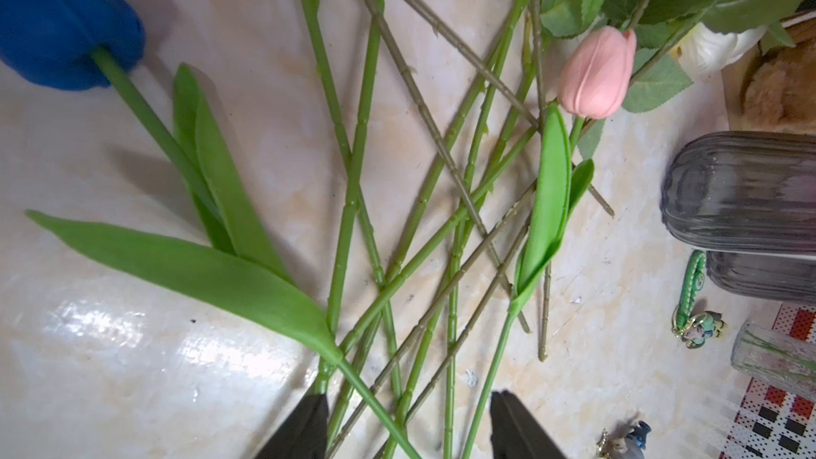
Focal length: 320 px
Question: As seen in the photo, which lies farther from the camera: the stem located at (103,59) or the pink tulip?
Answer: The pink tulip

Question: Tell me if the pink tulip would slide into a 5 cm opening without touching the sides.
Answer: Yes

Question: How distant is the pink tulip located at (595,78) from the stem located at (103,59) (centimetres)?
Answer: About 20.0 cm

